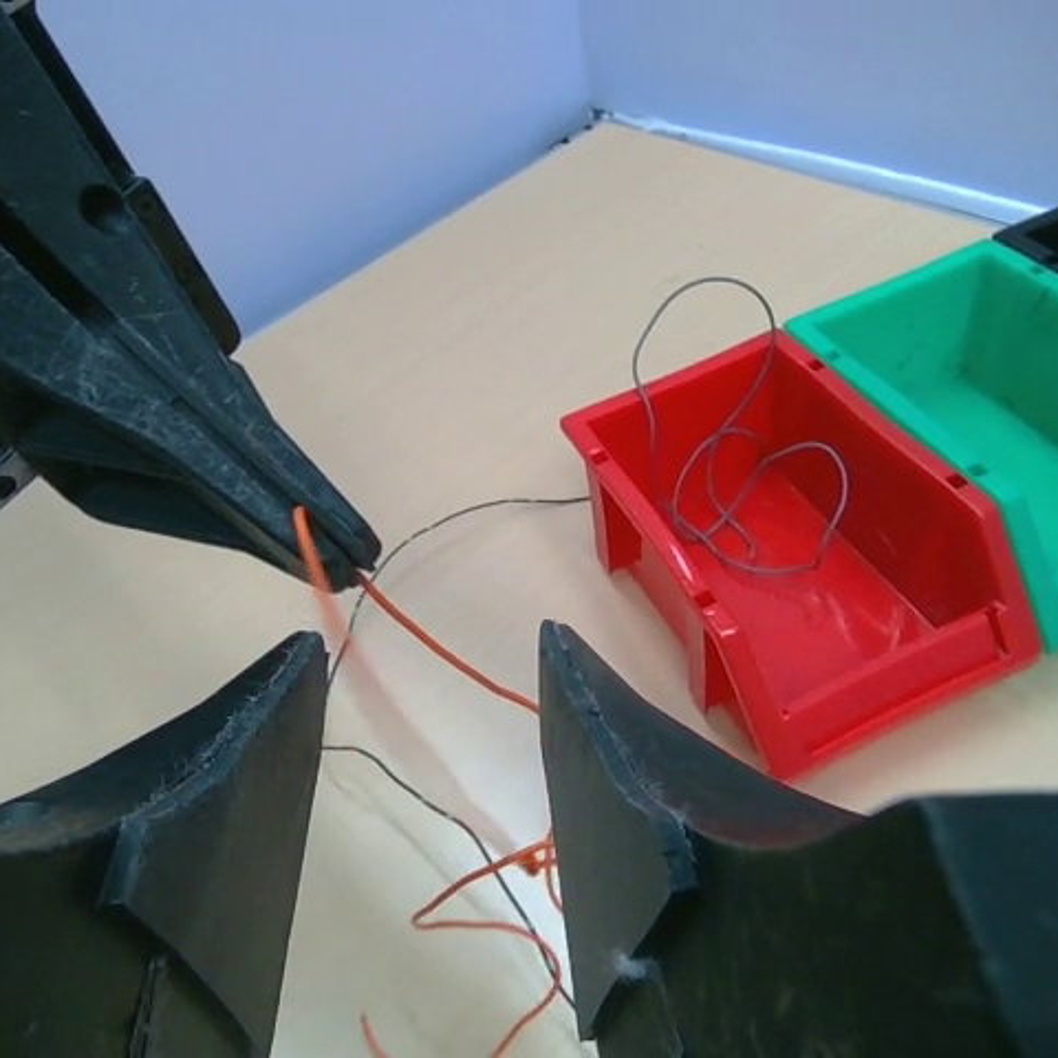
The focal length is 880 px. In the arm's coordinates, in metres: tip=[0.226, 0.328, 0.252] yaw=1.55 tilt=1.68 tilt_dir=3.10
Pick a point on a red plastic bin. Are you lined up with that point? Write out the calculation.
Red plastic bin: at (913, 616)
Spot straight below the gripper: (586, 1046)
Offset right in the picture ≈ 0.165 m
Offset up in the picture ≈ 0.157 m
Picture right, in the arm's axes = (cos(yaw), sin(yaw)) = (cos(1.55), sin(1.55)) = (0.021, 1.000)
Picture up, in the arm's axes = (-sin(yaw), cos(yaw)) = (-1.000, 0.021)
Move = offset right * picture right + offset up * picture up = 0.165 * (0.021, 1.000) + 0.157 * (-1.000, 0.021) = (-0.154, 0.168) m
New position = tip + move = (0.226, 0.328) + (-0.154, 0.168) = (0.072, 0.496) m
Distance to move = sqrt((-0.154)^2 + 0.168^2) = 0.228 m
Lined up (within 0.02 m)? 0.228 >= 0.02, so no
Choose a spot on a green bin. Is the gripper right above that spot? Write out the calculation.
Green bin: at (1008, 364)
Spot straight below the gripper: (586, 1046)
Offset right in the picture ≈ 0.251 m
Offset up in the picture ≈ 0.279 m
Picture right, in the arm's axes = (cos(yaw), sin(yaw)) = (cos(1.55), sin(1.55)) = (0.021, 1.000)
Picture up, in the arm's axes = (-sin(yaw), cos(yaw)) = (-1.000, 0.021)
Move = offset right * picture right + offset up * picture up = 0.251 * (0.021, 1.000) + 0.279 * (-1.000, 0.021) = (-0.274, 0.257) m
New position = tip + move = (0.226, 0.328) + (-0.274, 0.257) = (-0.048, 0.585) m
Distance to move = sqrt((-0.274)^2 + 0.257^2) = 0.376 m
Lined up (within 0.02 m)? 0.376 >= 0.02, so no
